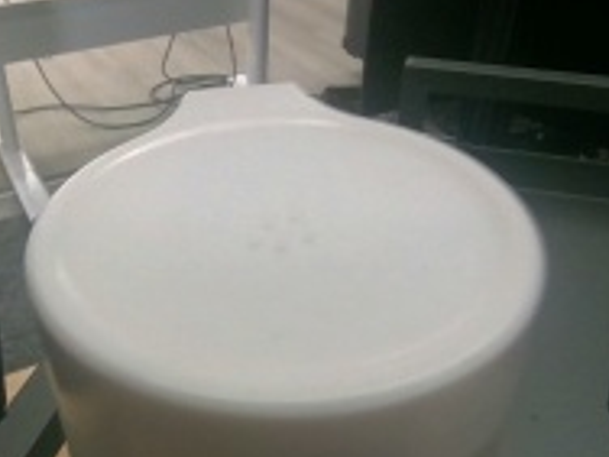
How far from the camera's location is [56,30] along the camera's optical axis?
6.332ft

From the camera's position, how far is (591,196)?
0.33 m

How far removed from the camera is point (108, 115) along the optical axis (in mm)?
2198

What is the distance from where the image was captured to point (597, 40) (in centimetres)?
114.1

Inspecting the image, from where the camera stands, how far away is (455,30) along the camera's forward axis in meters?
1.33

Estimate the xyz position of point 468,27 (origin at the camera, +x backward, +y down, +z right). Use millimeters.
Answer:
(-1323, -367, 296)

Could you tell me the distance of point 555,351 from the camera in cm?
25.4

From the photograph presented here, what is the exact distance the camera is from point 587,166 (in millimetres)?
325

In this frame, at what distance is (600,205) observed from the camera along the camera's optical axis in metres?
0.32

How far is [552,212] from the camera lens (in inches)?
12.46
